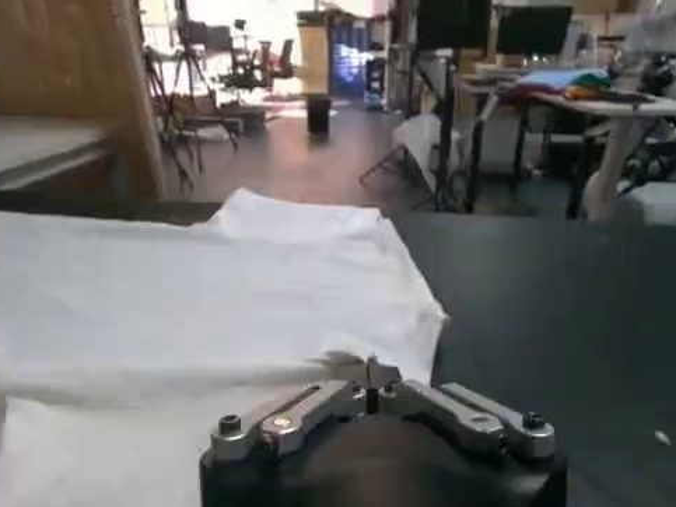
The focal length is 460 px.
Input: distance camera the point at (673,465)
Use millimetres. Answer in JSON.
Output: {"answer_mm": 218}
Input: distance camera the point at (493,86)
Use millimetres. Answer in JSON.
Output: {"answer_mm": 2137}
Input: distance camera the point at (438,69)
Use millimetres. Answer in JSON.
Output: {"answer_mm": 3626}
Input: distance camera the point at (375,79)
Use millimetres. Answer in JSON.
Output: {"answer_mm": 6595}
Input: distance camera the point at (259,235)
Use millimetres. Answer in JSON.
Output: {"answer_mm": 477}
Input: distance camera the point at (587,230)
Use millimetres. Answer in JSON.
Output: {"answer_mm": 480}
